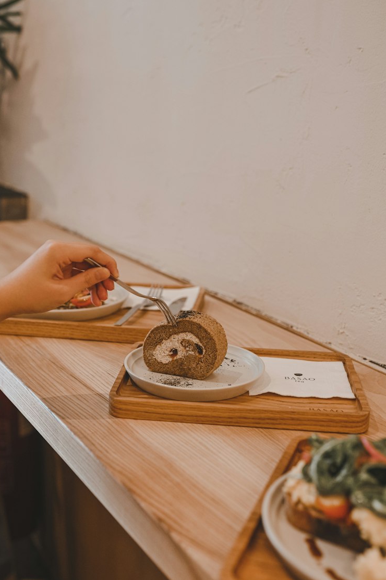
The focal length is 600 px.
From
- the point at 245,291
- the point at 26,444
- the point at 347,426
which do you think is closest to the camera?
the point at 347,426

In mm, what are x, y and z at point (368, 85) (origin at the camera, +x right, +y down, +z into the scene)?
(336, -391, 1135)

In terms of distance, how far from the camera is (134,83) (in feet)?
5.99

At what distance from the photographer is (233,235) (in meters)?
1.54

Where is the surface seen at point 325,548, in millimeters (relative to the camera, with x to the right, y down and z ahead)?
(133, 259, 608)

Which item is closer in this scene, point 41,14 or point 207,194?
point 207,194

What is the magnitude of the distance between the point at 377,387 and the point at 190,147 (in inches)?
33.8

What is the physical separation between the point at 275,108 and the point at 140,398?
77 cm

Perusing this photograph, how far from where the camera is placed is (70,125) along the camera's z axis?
220cm

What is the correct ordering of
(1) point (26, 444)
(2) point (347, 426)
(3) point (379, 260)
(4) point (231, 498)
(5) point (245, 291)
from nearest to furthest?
1. (4) point (231, 498)
2. (2) point (347, 426)
3. (3) point (379, 260)
4. (5) point (245, 291)
5. (1) point (26, 444)

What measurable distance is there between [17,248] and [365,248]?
115 cm

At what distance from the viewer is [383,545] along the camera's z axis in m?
0.55

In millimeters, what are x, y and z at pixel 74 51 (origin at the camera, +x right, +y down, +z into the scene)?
(-423, -852, 2121)

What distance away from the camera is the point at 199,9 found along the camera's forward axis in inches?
60.7

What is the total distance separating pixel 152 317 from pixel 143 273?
424 mm

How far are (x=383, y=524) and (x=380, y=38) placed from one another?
0.89m

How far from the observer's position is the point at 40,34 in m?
2.34

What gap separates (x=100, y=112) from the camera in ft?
6.62

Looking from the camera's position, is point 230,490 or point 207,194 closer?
point 230,490

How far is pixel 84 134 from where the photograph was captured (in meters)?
2.12

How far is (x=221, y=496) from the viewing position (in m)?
0.73

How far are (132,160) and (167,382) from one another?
3.58ft

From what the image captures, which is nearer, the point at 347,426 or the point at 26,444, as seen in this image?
the point at 347,426
